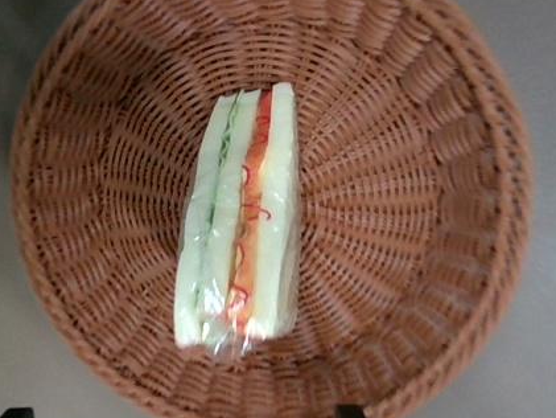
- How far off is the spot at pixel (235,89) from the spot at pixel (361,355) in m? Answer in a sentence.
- The 3D distance between the spot at pixel (361,355) and the spot at pixel (235,89) comes to 0.184m.
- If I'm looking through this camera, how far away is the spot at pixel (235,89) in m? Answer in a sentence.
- The spot at pixel (235,89) lies at roughly 0.314m from the camera.
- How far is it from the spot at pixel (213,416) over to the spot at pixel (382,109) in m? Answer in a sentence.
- Taking depth into account, the spot at pixel (213,416) and the spot at pixel (382,109) are 0.216m apart.
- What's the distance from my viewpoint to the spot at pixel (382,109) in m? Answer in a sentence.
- The distance from the camera to the spot at pixel (382,109) is 0.306m.
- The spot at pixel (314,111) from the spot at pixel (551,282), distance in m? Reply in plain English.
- Straight-line distance, the spot at pixel (314,111) to the spot at pixel (551,282): 0.183m.
